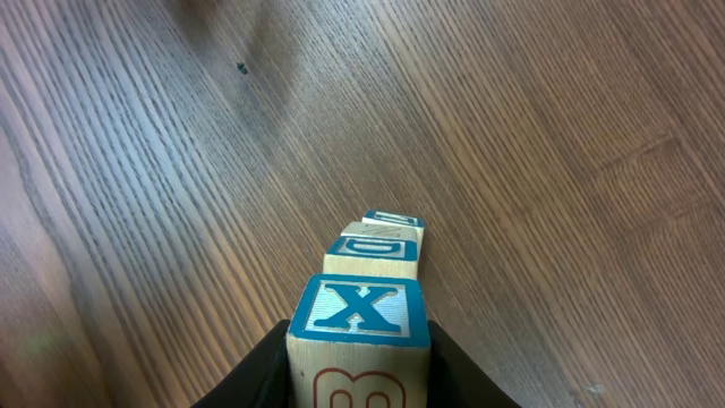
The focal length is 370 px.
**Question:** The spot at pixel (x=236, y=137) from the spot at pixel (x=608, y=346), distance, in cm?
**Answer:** 23.3

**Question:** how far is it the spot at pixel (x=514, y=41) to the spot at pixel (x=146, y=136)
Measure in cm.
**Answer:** 21.4

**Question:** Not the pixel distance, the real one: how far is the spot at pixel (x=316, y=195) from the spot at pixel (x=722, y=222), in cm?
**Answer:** 20.4

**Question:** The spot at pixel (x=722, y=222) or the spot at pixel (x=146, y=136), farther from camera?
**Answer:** spot at pixel (x=146, y=136)

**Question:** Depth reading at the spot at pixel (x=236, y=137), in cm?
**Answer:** 21.1

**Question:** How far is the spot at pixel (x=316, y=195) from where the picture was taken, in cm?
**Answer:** 20.8

